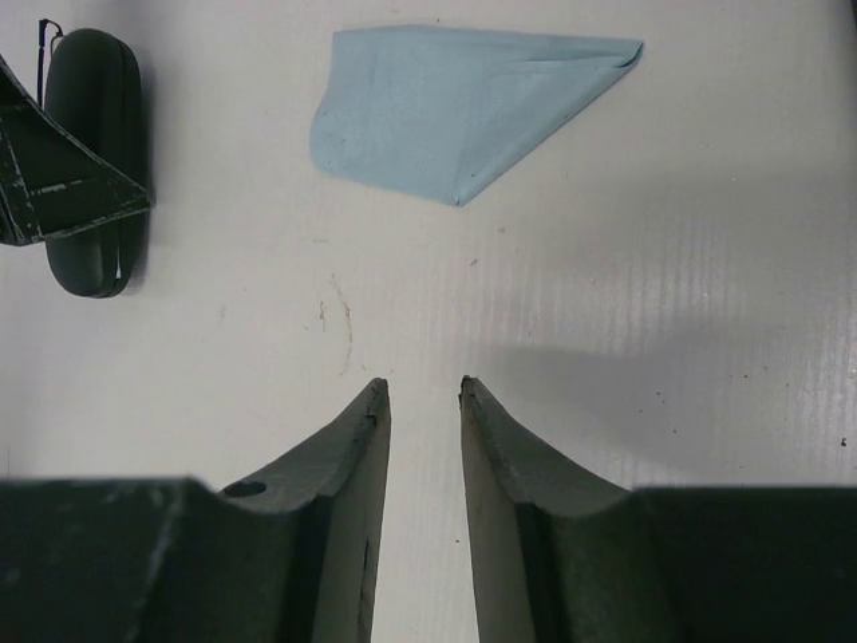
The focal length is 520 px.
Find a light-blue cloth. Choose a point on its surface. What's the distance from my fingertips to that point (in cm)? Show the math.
Where the fingertips would meet: pixel (425, 390), depth ≈ 14.9 cm
Light-blue cloth: pixel (430, 110), depth ≈ 21.3 cm
Forward = object depth − fingertip depth = 21.3 − 14.9 = 6.4 cm
Right of the fingertips ≈ 0.2 cm
Down from the fingertips ≈ -10.7 cm
Straight-line distance = √(forward² + right² + down²) = √(6.4² + 0.2² + (-10.7)²) = 12.5 cm
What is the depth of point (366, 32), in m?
0.23
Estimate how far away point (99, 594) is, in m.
0.03
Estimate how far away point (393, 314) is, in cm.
22.9
